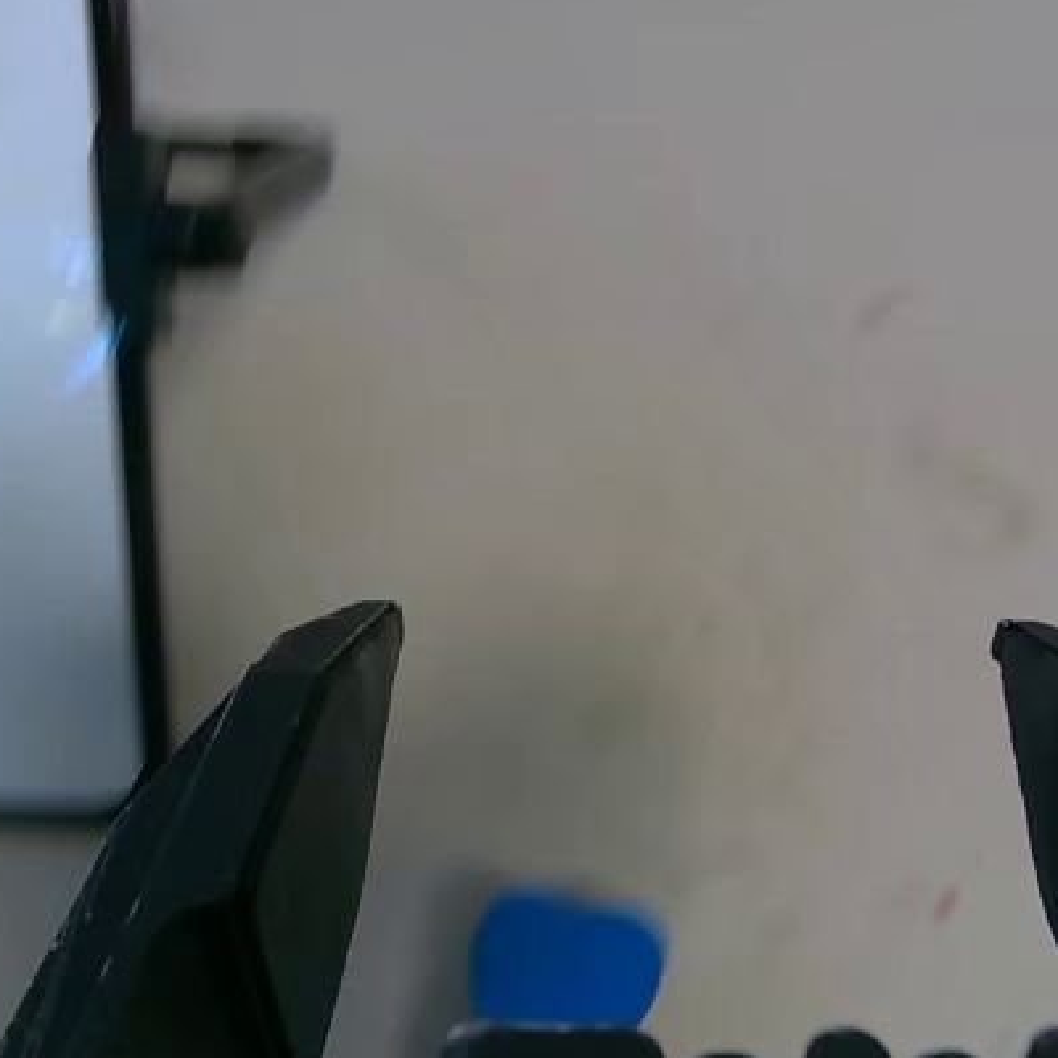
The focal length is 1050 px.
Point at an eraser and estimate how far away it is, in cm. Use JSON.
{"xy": [564, 961], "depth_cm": 18.6}
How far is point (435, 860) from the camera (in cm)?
19.7
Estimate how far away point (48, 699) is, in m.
0.191
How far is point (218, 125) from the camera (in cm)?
18.9
